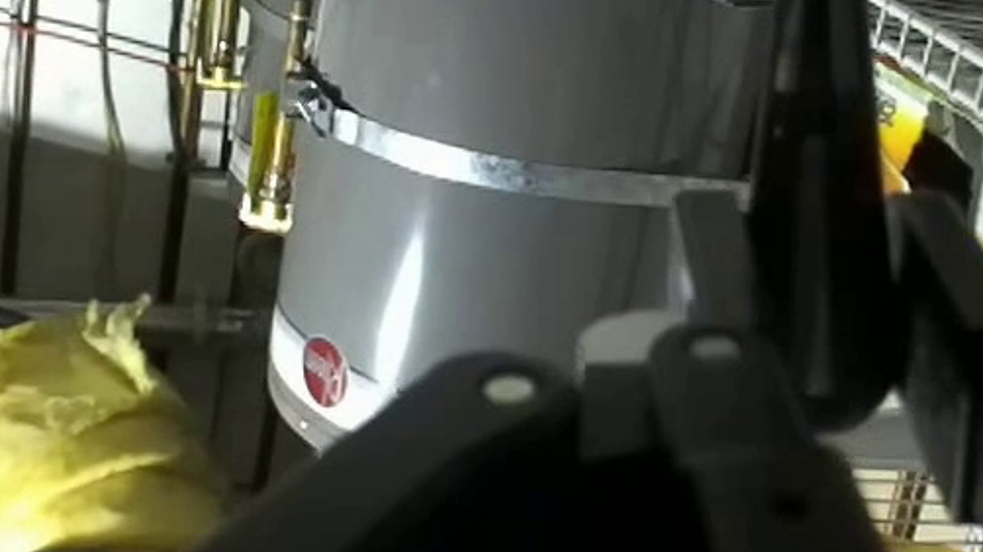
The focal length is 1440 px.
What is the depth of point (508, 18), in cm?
137.4
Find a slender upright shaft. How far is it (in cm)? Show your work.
Pixel: (829, 136)
Opposite edges: (753, 179), (881, 164)
Size in the image = sqrt((881 - 753)**2 + (179 - 164)**2) = 129 px
Physical size ~ 1.5 cm
Depth = focal length * physical size / size in the image = 1440 * 1.5 / 129 = 16.7 cm
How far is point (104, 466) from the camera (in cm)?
178.9
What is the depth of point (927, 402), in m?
0.156
